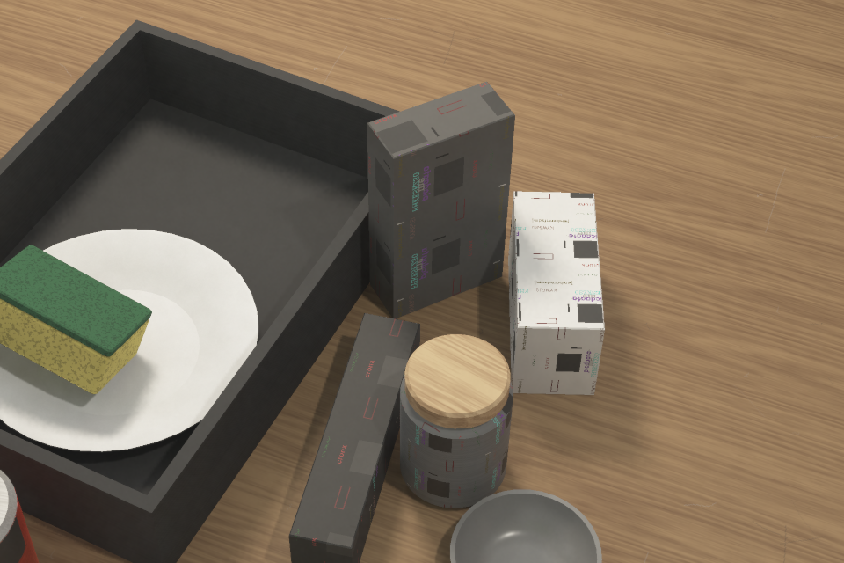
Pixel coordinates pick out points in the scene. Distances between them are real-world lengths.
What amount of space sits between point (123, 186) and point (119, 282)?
0.106 metres

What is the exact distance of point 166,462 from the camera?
102.2cm

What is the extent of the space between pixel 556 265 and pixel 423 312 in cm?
11.7

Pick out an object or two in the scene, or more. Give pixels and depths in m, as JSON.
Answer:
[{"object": "sponge", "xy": [68, 319], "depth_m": 1.013}, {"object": "box", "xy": [355, 446], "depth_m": 0.983}]

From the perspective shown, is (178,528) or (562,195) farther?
(562,195)

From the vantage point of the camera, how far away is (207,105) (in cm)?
122.9

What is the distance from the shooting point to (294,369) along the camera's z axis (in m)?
1.050

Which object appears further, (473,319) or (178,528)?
(473,319)

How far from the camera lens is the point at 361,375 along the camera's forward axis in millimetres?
1021

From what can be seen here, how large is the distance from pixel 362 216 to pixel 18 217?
0.869 feet

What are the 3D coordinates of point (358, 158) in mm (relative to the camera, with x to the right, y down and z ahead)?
(-49, -95, 1190)

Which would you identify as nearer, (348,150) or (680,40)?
(348,150)

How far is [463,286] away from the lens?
1123 millimetres

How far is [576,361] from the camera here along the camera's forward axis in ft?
3.409

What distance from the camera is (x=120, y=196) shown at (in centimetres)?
118.4

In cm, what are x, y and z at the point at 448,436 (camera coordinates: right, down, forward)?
(1.6, 9.5, 94.1)

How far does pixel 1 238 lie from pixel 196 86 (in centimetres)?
20.2

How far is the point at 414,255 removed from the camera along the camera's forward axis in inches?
42.08
